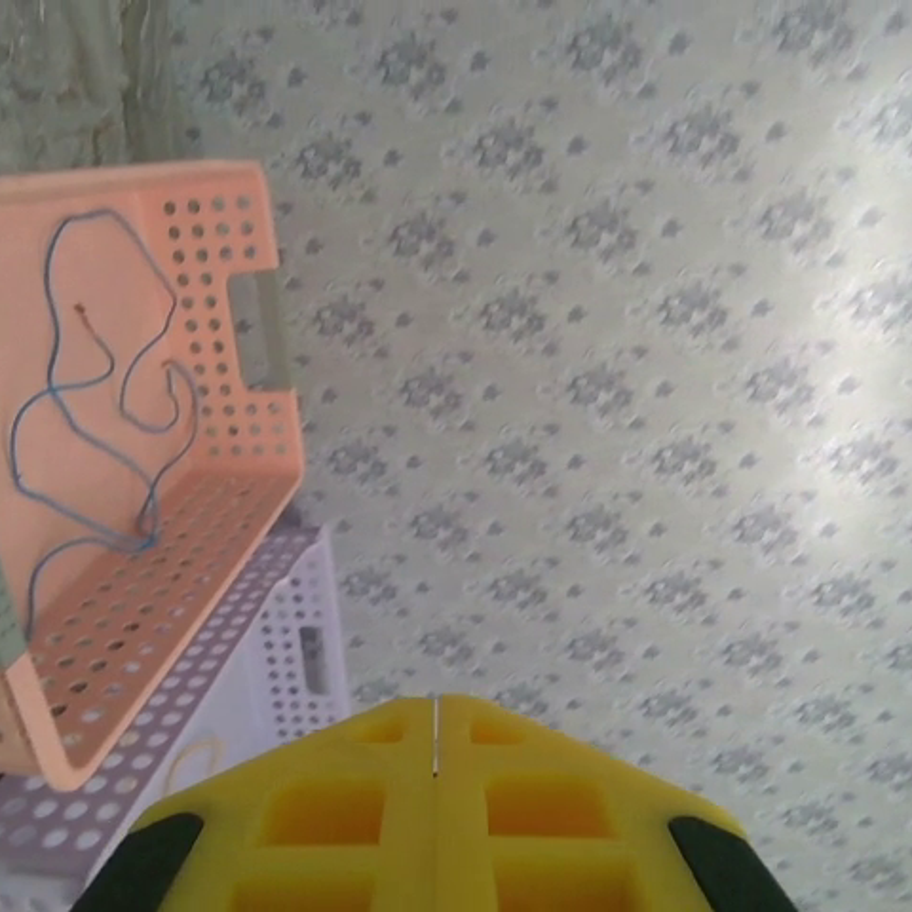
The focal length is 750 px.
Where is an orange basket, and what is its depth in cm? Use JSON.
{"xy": [170, 494], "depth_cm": 48.7}
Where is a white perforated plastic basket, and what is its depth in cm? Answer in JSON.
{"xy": [257, 683], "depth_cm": 62.9}
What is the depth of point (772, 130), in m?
0.490
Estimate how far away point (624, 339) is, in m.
0.552
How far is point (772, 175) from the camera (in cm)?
50.0
